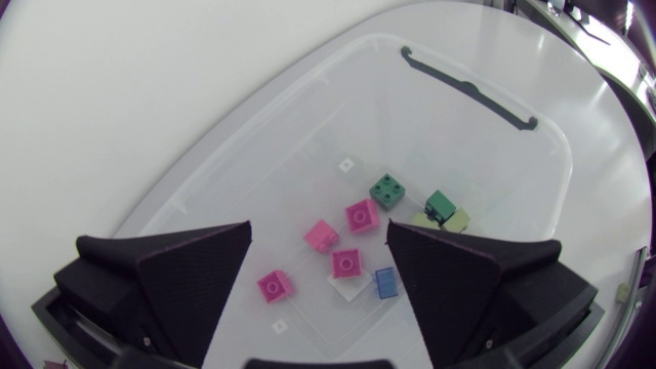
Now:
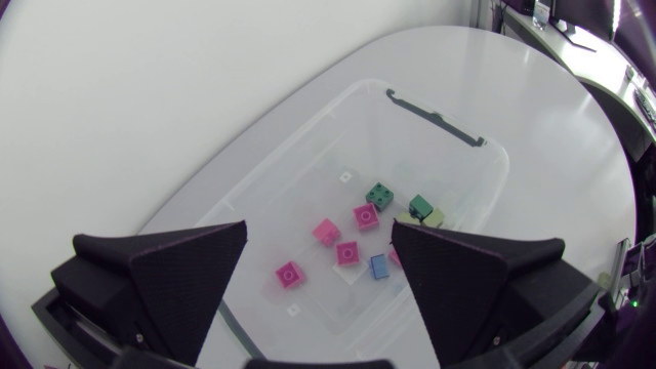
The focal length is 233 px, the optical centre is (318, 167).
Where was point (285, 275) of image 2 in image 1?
[269, 286]
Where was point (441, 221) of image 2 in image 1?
[465, 226]
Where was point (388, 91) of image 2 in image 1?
[404, 50]
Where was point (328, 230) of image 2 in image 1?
[324, 234]
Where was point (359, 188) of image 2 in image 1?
[362, 180]
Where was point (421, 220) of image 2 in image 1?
[441, 224]
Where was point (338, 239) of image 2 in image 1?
[336, 245]
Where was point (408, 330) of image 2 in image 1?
[417, 356]
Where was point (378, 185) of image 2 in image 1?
[386, 177]
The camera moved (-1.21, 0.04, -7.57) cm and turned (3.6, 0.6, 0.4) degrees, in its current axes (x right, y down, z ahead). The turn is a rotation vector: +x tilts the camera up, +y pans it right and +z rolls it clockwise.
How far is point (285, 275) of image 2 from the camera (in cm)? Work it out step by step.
Match in image 1: (269, 286)
Lens distortion: too large to triangulate
Estimated depth ~ 30.5 cm
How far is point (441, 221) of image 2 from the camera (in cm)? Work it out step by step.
Match in image 1: (465, 226)
Lens distortion: too large to triangulate
Estimated depth ~ 28.3 cm
